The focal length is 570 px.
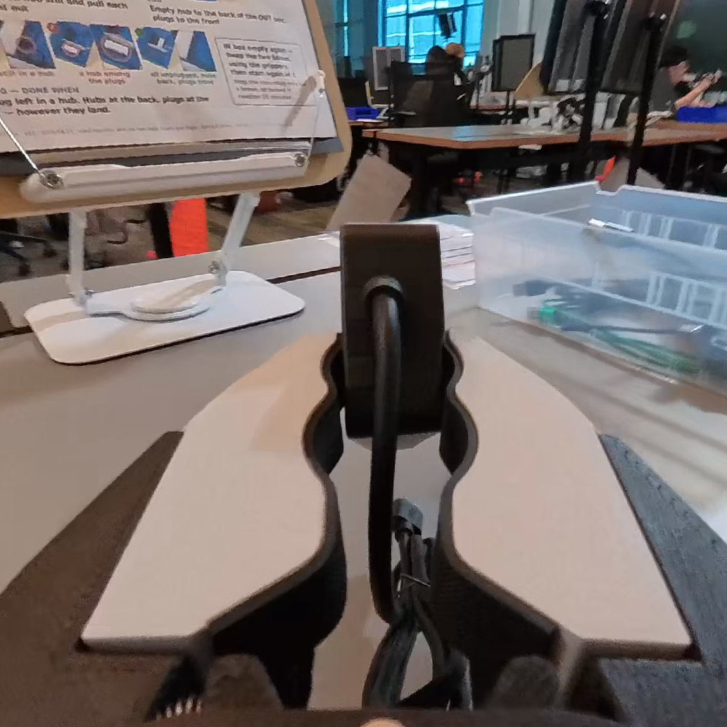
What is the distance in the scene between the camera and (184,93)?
44.1cm

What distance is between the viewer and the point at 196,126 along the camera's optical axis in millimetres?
444

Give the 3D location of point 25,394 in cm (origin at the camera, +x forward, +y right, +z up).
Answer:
(41.0, -23.5, -2.3)

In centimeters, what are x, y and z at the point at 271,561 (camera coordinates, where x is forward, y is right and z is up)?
(7.3, -1.2, -2.5)

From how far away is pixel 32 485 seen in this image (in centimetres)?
31.8

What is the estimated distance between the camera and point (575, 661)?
0.06 meters

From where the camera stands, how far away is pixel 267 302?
0.57 meters

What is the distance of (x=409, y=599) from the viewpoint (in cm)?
20.0

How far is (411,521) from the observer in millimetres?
256

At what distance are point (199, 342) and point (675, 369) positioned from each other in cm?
38.4

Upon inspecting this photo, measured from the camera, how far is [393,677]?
18.7cm

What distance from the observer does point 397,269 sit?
0.11 meters

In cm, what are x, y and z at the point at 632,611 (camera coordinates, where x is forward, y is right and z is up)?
(6.4, 3.2, -2.9)
